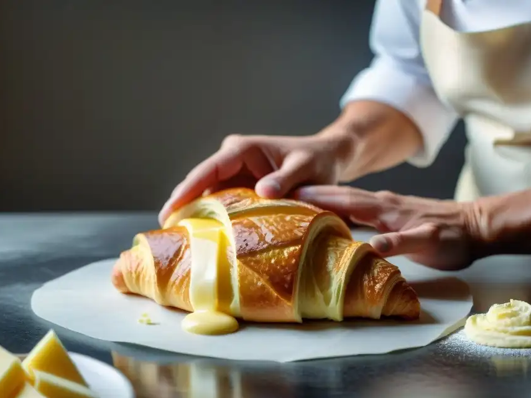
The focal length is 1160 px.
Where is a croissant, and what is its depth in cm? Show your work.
Position in the image: (270, 265)
Edges: (124, 252), (415, 293)
Size in the image = sqrt((415 - 124)^2 + (293 - 252)^2) = 294 px
Physical size ≈ 22.7 cm
Depth = focal length * physical size / size in the image = 1160 * 22.7 / 294 = 89.6 cm
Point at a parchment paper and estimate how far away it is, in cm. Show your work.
Position in the image: (254, 340)
Edges: (35, 311), (461, 324)
Size in the image = sqrt((461 - 35)^2 + (324 - 311)^2) = 426 px
Physical size ≈ 32.5 cm
Depth = focal length * physical size / size in the image = 1160 * 32.5 / 426 = 88.5 cm
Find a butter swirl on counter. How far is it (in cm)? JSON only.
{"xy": [513, 326], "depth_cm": 84.1}
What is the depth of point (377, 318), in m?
0.897
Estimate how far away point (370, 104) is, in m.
1.266
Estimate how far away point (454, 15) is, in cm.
114.9
